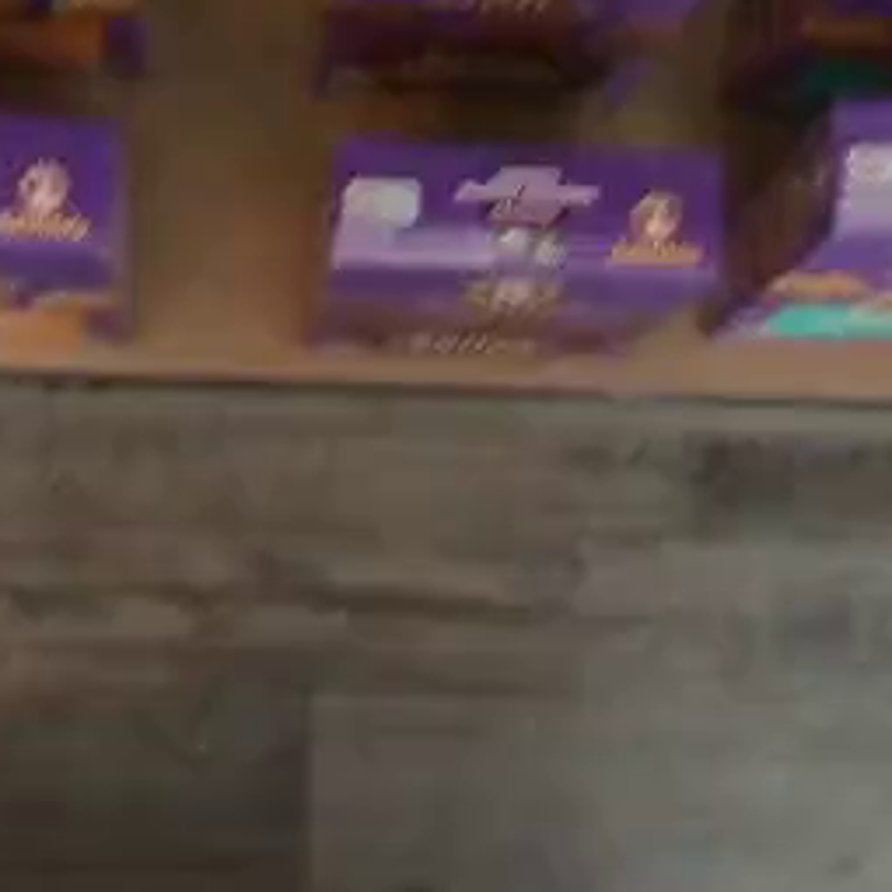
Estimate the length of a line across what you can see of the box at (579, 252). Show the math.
Real size ≈ 13.7 cm
Edges: (330, 243), (718, 258)
Size in the image = sqrt((718 - 330)^2 + (258 - 243)^2) = 388 px
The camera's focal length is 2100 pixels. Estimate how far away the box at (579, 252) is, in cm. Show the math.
Distance = focal length * real size / size in the image = 2100 * 13.7 / 388 = 74.1 cm
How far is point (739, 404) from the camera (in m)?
1.02
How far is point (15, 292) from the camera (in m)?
0.82
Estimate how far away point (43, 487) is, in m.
1.00
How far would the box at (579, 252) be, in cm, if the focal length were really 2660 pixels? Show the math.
Distance = focal length * real size / size in the image = 2660 * 13.7 / 388 = 93.9 cm
